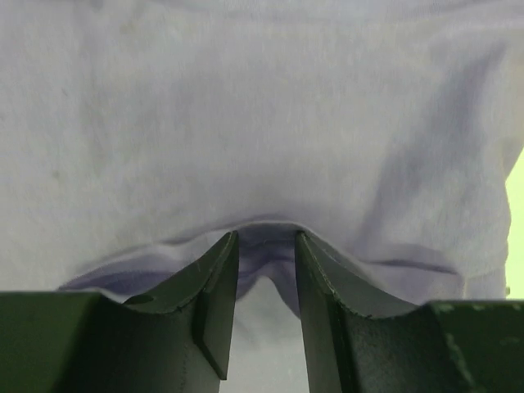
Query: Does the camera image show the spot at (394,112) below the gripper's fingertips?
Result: no
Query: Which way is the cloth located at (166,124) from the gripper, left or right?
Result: left
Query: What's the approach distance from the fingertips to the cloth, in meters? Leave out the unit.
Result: 0.039
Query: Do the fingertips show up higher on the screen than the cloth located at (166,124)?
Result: no
